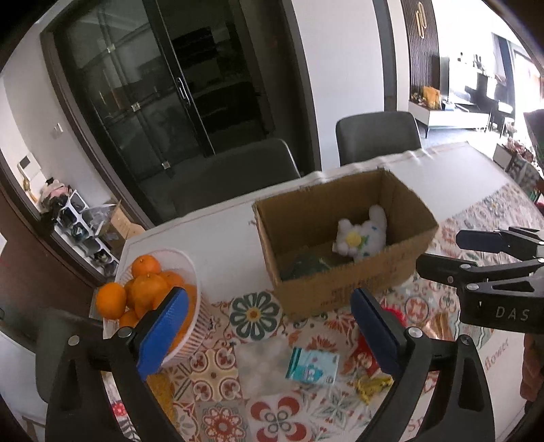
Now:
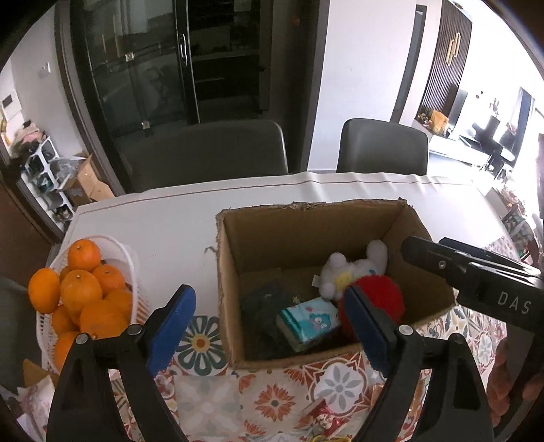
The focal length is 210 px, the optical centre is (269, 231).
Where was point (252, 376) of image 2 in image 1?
[298, 331]
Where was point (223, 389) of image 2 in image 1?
[275, 347]
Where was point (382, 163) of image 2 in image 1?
[378, 148]
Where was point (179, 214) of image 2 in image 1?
[219, 225]
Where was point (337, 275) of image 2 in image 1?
[346, 236]
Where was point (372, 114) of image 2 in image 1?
[366, 108]
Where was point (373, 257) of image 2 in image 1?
[374, 218]
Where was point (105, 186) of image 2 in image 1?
[139, 227]
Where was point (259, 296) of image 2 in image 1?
[293, 265]
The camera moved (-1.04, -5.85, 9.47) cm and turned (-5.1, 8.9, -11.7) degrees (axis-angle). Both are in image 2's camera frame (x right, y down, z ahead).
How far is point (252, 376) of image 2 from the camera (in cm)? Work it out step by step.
In image 1: (298, 331)
Lens distortion: too large to triangulate
Estimated depth ≈ 23.4 cm
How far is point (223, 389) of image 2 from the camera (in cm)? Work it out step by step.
In image 1: (275, 347)
Lens distortion: too large to triangulate
Estimated depth ≈ 22.0 cm
